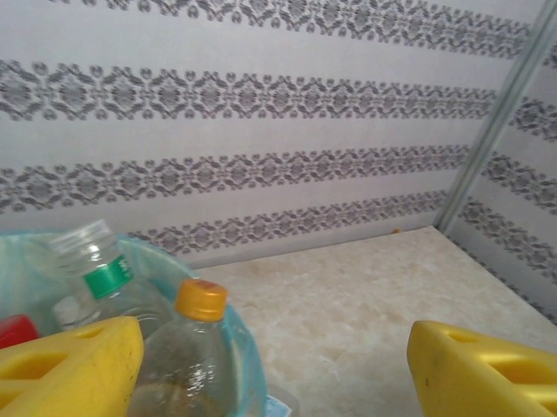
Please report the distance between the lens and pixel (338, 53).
0.557 meters.
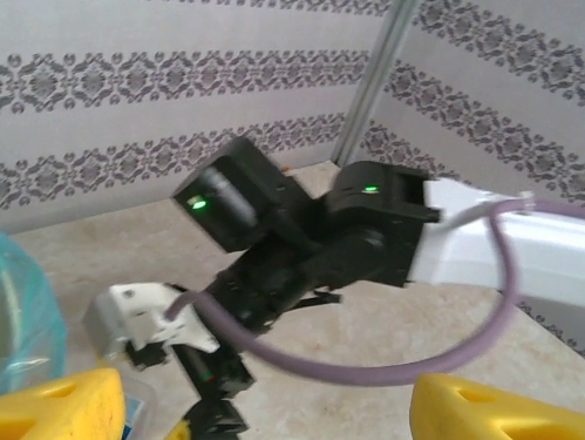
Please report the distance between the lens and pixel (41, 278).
0.200 meters.
